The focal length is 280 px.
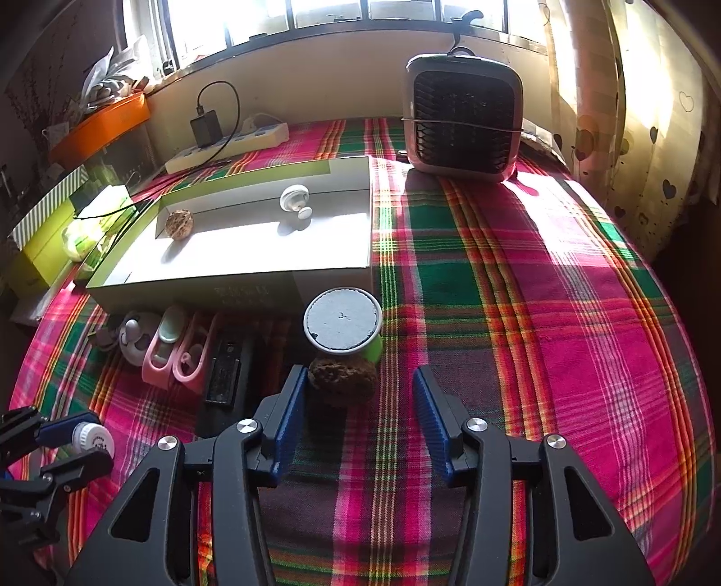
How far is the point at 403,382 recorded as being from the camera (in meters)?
0.130

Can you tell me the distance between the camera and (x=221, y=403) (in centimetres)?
10.5

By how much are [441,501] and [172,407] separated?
0.148 meters

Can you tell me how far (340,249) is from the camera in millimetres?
192

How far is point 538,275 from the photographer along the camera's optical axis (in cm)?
16.5

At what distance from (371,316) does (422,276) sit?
68 millimetres

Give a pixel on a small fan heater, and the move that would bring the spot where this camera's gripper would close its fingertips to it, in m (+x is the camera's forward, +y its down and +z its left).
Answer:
(464, 112), offset (0.065, -0.208, -0.095)

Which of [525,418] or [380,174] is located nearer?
[525,418]

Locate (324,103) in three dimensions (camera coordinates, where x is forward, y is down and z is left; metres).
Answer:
(0.446, -0.394, 0.066)

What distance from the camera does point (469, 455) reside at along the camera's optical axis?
6.8 cm

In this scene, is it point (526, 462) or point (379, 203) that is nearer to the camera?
point (526, 462)

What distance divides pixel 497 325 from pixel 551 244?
10.8 centimetres

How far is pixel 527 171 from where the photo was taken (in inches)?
10.98

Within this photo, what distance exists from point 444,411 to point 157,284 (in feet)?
0.569

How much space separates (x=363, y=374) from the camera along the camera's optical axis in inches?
4.21

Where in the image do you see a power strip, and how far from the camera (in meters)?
(225, 147), 0.386 meters

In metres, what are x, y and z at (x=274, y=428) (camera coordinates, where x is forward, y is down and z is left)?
(0.076, 0.038, 0.025)

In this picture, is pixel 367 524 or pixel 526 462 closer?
pixel 526 462

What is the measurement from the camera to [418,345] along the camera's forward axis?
0.463 feet

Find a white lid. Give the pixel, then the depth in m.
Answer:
[342, 322], 0.117 m
